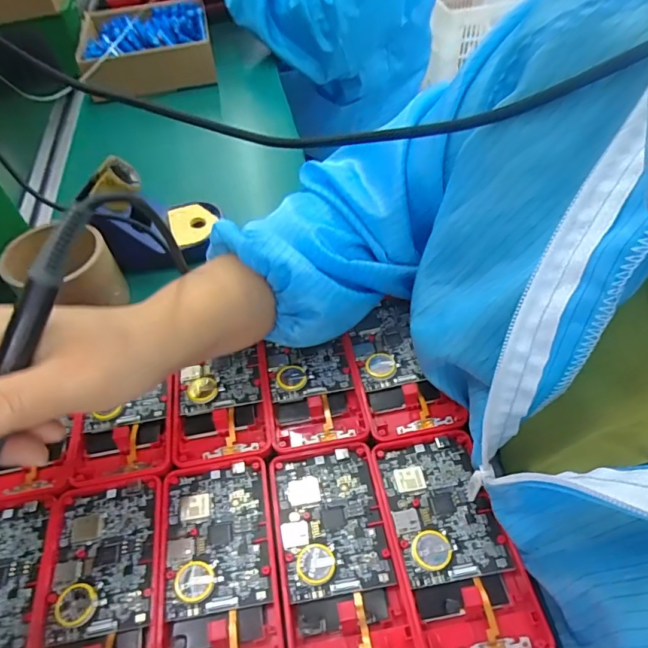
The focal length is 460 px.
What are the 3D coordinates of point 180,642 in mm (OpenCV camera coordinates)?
(-73, 162, 216)

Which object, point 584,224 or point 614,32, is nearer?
point 584,224

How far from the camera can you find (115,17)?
2.678 ft

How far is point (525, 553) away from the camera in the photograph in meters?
0.224

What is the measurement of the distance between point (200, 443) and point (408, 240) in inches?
7.38

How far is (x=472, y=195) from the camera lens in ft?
0.817

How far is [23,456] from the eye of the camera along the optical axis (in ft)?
0.684

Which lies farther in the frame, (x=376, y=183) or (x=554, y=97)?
(x=376, y=183)

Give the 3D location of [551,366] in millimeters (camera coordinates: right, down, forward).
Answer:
(91, 18, 184)

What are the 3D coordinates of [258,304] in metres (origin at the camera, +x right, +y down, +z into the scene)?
(-0.041, -0.010, 0.286)

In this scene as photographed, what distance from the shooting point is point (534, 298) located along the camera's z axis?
182mm

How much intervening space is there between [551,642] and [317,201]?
11.10 inches

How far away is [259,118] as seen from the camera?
32.18 inches

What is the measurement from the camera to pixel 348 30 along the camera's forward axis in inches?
28.46

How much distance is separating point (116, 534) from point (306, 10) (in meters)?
0.729

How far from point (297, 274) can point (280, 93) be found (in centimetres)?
66.2

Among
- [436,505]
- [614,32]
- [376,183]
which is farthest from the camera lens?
[376,183]

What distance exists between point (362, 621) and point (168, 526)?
0.392 feet

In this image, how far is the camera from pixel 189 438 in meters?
0.294

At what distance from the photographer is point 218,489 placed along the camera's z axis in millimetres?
266

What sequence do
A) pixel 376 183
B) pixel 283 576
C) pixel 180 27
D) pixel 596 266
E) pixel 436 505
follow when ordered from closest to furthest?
pixel 596 266 → pixel 283 576 → pixel 436 505 → pixel 376 183 → pixel 180 27

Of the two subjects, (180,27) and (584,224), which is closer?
(584,224)

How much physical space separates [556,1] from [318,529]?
0.906 ft
